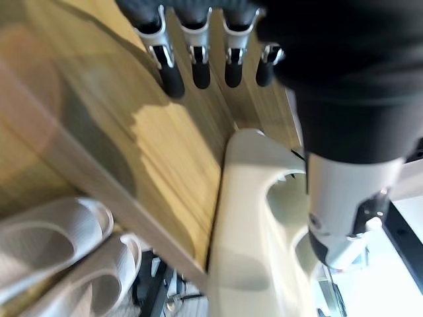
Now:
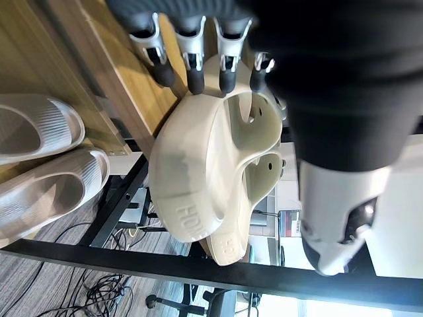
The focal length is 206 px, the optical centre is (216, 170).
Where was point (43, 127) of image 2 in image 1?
[74, 231]
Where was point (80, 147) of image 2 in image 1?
[110, 237]
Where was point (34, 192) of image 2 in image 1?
[71, 300]
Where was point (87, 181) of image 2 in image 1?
[122, 274]
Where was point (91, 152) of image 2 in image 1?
[121, 238]
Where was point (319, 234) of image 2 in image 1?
on the gripper
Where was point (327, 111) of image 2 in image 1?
on the gripper
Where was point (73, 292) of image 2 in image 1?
out of view
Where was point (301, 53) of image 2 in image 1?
on the gripper
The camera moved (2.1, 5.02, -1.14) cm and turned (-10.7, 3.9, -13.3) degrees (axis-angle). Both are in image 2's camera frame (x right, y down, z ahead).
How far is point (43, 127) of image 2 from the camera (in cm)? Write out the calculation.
Same point in image 1: (74, 231)
Lens distortion: small
Without the rotation = (74, 231) rotated by (10.7, -3.9, 13.3) degrees = (50, 157)
Shift in y = 157 - 127 = 30 px
Pixels from centre = 157 - 170 = -13 px
Depth = (focal length × move down - pixels from centre × move ahead) / shift = (206 × 5.02 - (-13) × (-1.14)) / 30 = (1034.12 - 14.82) / 30 = 1019.3 / 30 = 34.0 cm
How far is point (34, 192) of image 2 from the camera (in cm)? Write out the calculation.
Same point in image 1: (71, 300)
Lens distortion: small
Without the rotation = (71, 300) rotated by (10.7, -3.9, 13.3) degrees = (40, 221)
Shift in y = 221 - 192 = 29 px
Pixels from centre = 221 - 170 = 51 px
Depth = (focal length × move down - pixels from centre × move ahead) / shift = (206 × 5.02 - 51 × (-1.14)) / 29 = (1034.12 - (-58.14)) / 29 = 1092.26 / 29 = 37.7 cm
